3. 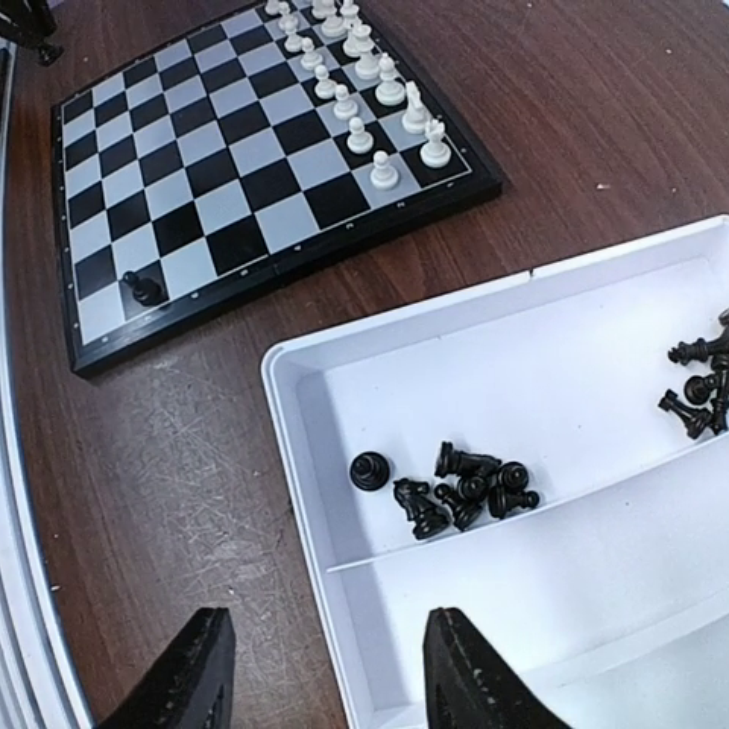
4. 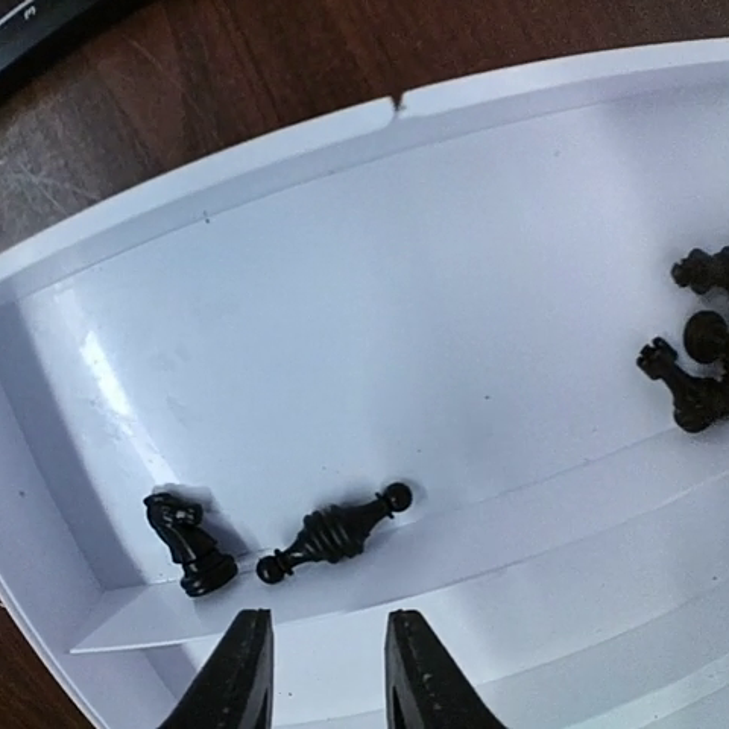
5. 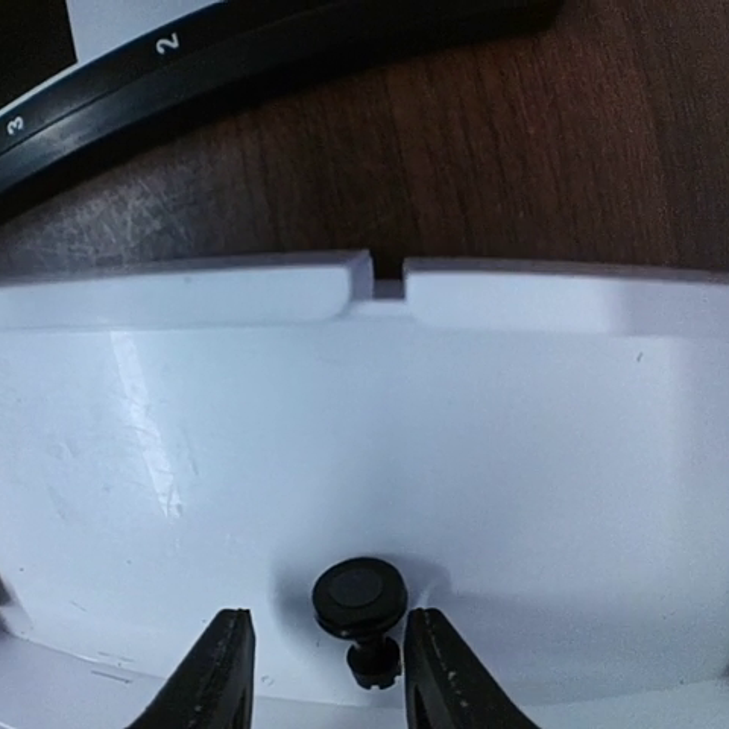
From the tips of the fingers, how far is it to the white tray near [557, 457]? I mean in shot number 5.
about 2.2 inches
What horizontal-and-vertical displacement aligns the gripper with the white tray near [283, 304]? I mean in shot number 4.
left by 0.4 inches / up by 1.9 inches
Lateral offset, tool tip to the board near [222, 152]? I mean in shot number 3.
left by 2.7 inches
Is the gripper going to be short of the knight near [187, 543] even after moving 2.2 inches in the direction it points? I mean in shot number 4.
no
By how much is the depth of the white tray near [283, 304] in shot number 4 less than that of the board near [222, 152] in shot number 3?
7.5 inches
